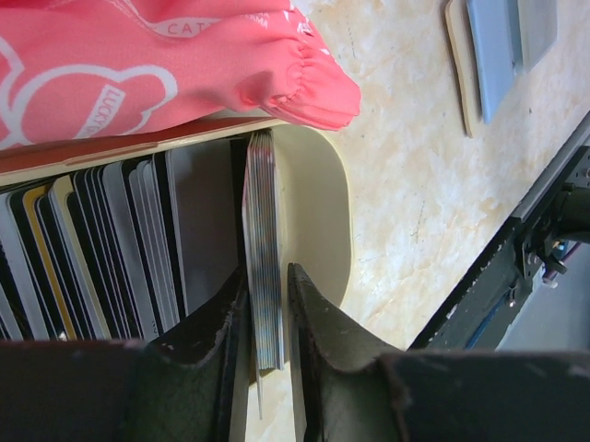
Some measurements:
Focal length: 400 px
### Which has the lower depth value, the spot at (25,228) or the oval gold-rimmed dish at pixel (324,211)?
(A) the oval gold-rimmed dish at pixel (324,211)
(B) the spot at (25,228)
B

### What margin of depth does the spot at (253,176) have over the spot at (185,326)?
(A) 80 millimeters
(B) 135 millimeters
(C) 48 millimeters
C

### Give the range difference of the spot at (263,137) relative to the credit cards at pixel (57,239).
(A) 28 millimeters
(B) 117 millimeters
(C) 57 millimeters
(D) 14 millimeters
A

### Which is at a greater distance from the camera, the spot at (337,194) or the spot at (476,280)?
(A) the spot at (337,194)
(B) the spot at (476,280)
B

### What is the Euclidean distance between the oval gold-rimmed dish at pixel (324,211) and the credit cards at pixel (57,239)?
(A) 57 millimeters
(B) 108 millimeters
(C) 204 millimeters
B

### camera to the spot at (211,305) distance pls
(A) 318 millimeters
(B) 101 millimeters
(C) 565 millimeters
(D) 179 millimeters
B

